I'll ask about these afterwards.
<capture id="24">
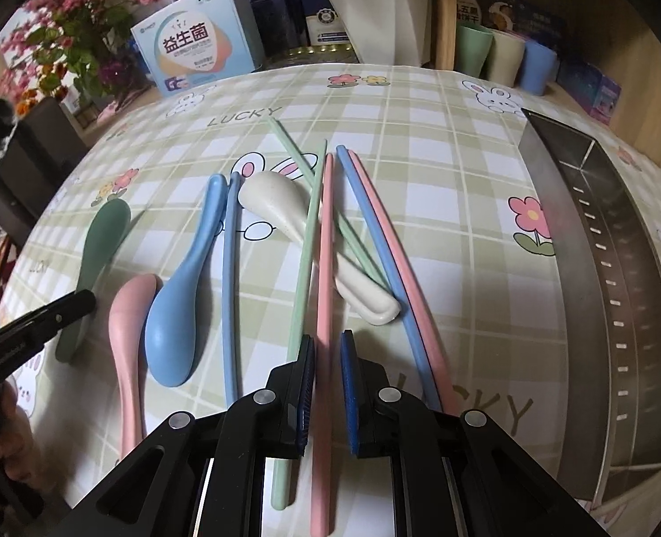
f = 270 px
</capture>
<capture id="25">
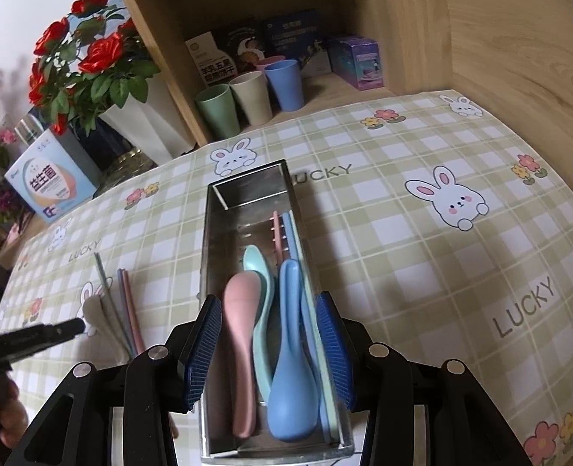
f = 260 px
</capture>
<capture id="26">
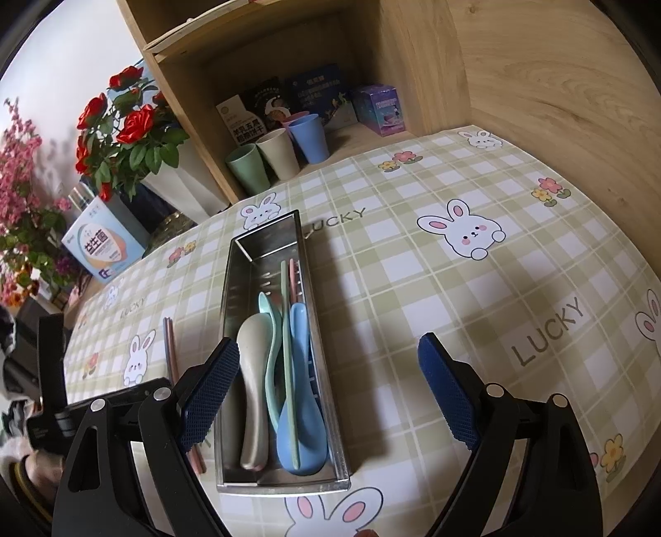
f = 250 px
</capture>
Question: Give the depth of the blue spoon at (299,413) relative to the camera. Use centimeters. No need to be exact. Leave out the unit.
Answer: 16

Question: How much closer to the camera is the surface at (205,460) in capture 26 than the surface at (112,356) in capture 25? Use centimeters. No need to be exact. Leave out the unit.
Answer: 5

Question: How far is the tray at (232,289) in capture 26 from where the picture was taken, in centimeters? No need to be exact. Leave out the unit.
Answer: 26

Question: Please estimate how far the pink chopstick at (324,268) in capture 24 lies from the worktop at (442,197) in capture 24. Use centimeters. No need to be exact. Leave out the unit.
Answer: 9

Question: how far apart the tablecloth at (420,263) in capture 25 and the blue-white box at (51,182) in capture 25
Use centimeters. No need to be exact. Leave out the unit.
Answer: 83

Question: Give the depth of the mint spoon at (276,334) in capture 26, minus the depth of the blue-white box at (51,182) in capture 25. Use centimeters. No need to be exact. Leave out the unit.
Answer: -28

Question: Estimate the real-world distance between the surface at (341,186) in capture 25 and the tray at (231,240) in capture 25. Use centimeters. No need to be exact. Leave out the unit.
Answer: 14

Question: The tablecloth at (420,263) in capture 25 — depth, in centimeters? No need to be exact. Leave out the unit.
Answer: 22

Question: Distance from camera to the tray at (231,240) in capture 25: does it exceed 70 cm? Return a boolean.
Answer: False

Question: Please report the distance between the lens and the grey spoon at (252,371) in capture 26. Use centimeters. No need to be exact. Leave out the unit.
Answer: 20

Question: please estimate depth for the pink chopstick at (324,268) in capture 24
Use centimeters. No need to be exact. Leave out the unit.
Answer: 14

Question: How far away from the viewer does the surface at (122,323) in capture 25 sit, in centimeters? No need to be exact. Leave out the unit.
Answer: 25

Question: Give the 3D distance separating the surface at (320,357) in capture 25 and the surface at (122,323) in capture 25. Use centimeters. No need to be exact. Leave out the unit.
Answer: 22

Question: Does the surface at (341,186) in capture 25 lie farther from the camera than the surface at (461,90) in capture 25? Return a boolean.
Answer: False

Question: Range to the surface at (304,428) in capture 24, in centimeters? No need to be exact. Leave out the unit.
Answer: 7

